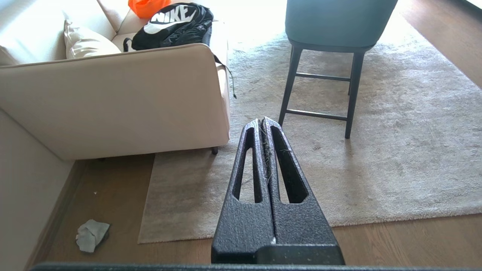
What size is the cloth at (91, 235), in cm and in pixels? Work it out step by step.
True size: about 11.6 cm
Edge pixels: (77, 232), (102, 239)
Size in pixels = sqrt((102 - 77)^2 + (239 - 232)^2) = 26 px
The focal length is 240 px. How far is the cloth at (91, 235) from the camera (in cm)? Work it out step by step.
Distance from the camera = focal length * true size / size in pixels = 240 * 11.6 / 26 = 107.1 cm
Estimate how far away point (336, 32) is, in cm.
91.2
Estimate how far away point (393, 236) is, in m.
0.993
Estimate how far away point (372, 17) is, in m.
0.849
